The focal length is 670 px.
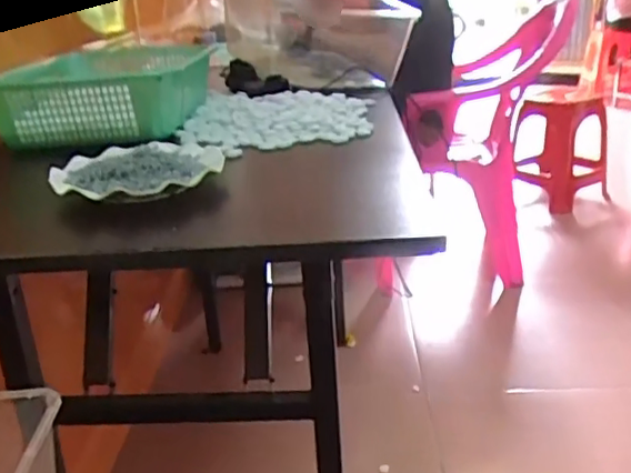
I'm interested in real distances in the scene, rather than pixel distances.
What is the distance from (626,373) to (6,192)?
1.69 metres

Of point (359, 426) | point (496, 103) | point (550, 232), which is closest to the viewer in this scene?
point (359, 426)

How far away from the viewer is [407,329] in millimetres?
1868

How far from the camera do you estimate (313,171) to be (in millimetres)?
980

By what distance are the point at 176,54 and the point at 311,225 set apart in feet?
1.33

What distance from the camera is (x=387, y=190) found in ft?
4.16

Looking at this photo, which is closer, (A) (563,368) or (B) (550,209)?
(A) (563,368)

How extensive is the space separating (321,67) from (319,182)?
0.53m

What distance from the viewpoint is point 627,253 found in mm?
2570

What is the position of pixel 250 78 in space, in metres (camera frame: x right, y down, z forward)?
(-0.118, -0.288, 1.212)

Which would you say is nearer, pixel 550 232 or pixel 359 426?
pixel 359 426

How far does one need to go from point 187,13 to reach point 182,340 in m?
1.32

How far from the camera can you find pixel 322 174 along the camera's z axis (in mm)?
1006

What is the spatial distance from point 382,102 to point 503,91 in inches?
46.18

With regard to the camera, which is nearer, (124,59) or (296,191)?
(296,191)

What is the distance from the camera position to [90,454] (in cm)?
137.1

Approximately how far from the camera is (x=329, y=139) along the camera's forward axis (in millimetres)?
919

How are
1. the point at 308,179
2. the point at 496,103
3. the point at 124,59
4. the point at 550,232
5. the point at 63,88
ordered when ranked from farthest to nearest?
the point at 550,232 → the point at 496,103 → the point at 124,59 → the point at 308,179 → the point at 63,88

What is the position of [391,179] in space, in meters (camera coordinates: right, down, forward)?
(0.142, -0.107, 1.237)

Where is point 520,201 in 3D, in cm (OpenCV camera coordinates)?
(79.8, -13.6, 258.2)

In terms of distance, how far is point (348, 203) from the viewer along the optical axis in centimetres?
120.3

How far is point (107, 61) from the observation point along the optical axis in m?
1.29

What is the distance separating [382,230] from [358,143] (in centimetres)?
49.0
